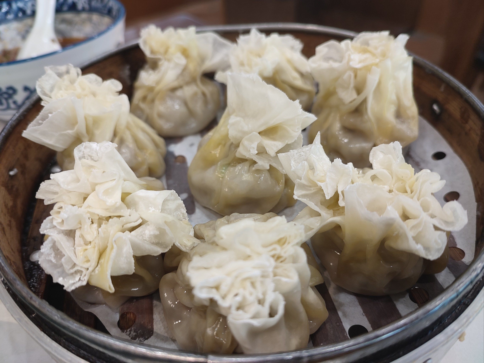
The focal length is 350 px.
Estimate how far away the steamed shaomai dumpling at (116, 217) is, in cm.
13.1
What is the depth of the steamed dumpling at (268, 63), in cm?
22.7
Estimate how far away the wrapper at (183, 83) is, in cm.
21.4
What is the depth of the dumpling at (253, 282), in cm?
11.9
